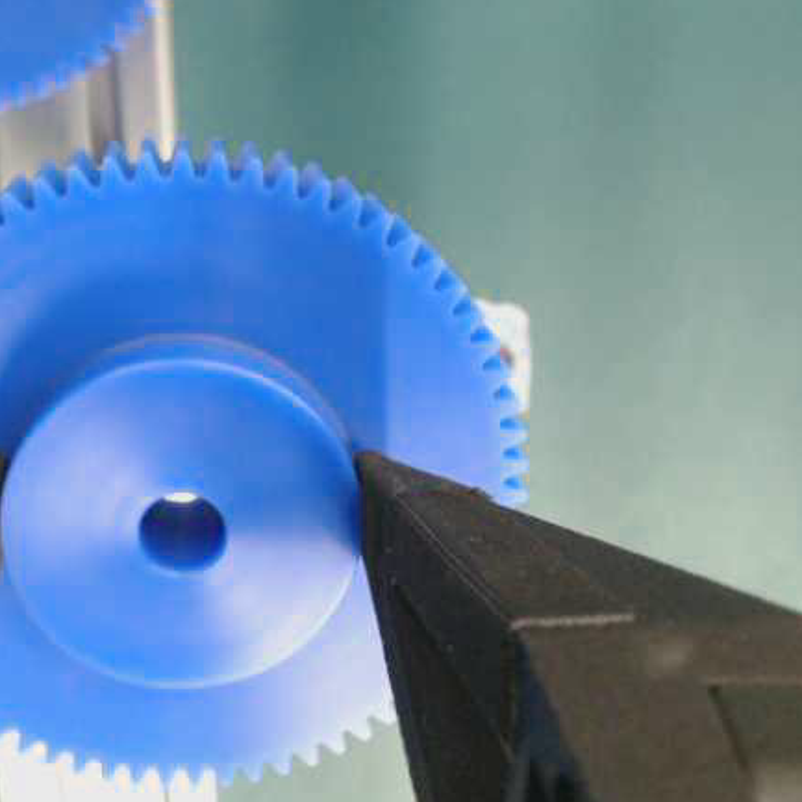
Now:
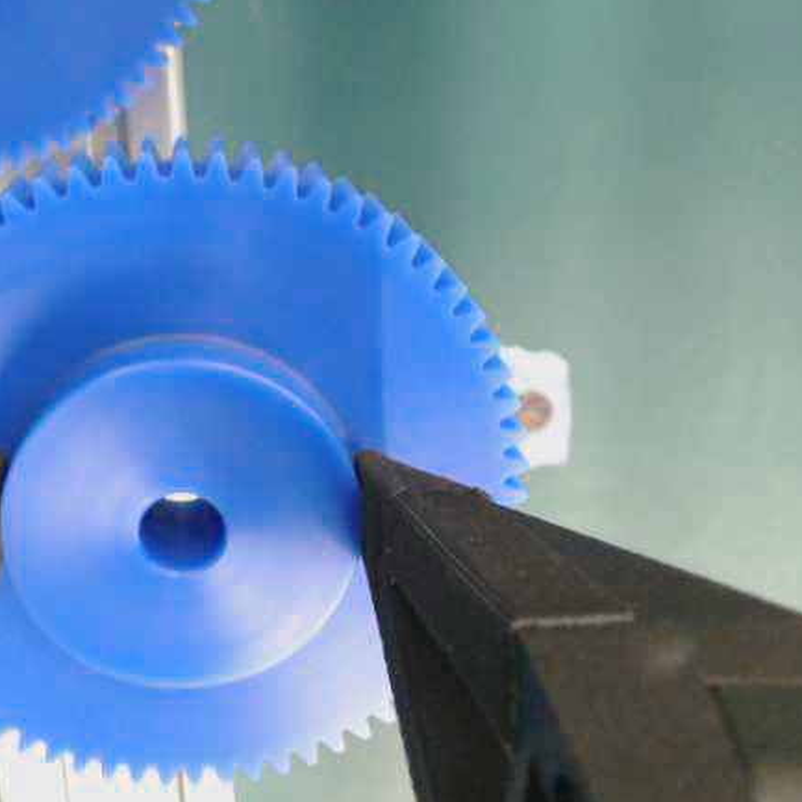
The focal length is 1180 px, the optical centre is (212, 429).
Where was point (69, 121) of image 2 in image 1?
[64, 62]
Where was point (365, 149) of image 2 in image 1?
[340, 108]
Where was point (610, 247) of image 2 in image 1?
[568, 206]
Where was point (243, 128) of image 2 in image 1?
[226, 87]
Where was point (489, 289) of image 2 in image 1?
[455, 245]
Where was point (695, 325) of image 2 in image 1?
[647, 282]
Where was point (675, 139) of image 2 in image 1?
[628, 105]
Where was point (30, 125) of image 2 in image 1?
[28, 65]
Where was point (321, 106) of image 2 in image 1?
[299, 67]
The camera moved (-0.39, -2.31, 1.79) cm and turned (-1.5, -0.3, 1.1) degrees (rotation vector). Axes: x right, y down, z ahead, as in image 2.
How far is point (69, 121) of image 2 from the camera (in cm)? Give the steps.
In image 1: (64, 62)
Lens distortion: small
With the camera's turn undone = (64, 62) rotated by (1.5, 0.3, -1.1) degrees = (62, 31)
Disparity in y = 31 - 121 = -90 px
Pixels from centre = 31 - 429 = -398 px
Depth = (focal length * move down - pixels from centre * move ahead) / disparity = (1180 * (-2.31) - (-398) * 1.79) / (-90) = (-2725.8 - (-712.42)) / (-90) = -2013.38 / (-90) = 22.4 cm
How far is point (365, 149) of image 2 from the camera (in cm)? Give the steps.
In image 1: (340, 108)
Lens distortion: small
With the camera's turn undone = (340, 108) rotated by (1.5, 0.3, -1.1) degrees = (341, 72)
Disparity in y = 72 - 149 = -77 px
Pixels from centre = 72 - 429 = -357 px
Depth = (focal length * move down - pixels from centre * move ahead) / disparity = (1180 * (-2.31) - (-357) * 1.79) / (-77) = (-2725.8 - (-639.03)) / (-77) = -2086.77 / (-77) = 27.1 cm
